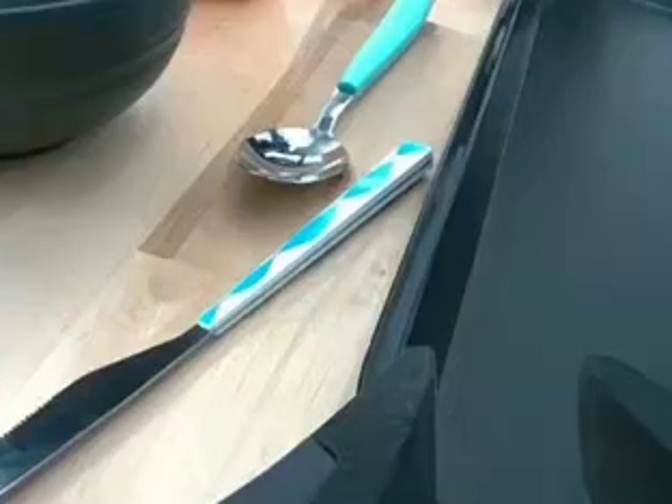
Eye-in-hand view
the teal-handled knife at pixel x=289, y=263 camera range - 22.7 cm
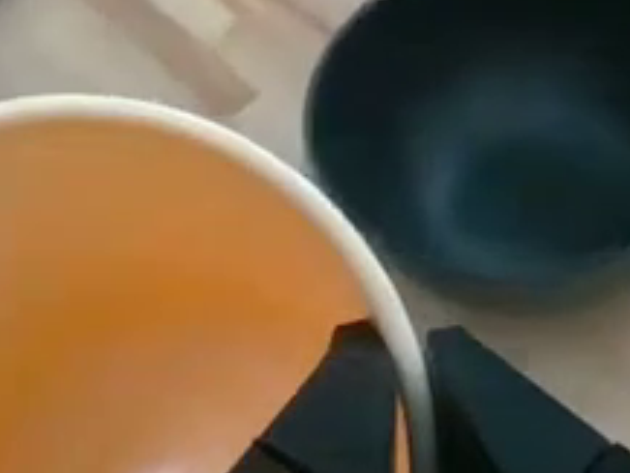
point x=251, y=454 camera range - 7.4 cm
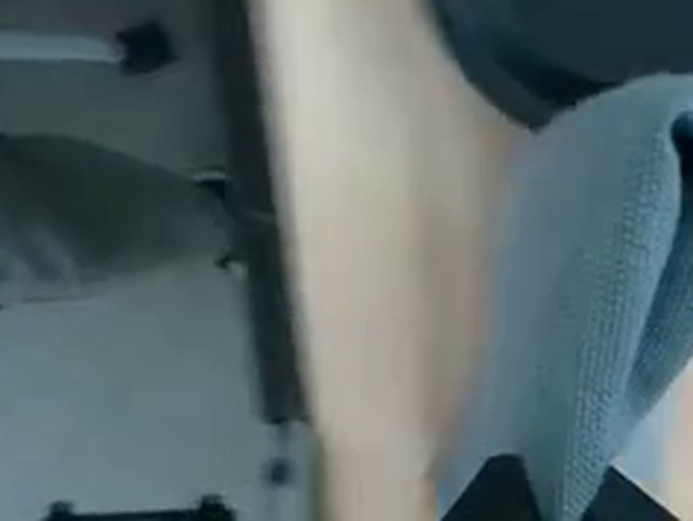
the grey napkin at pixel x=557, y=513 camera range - 8.9 cm
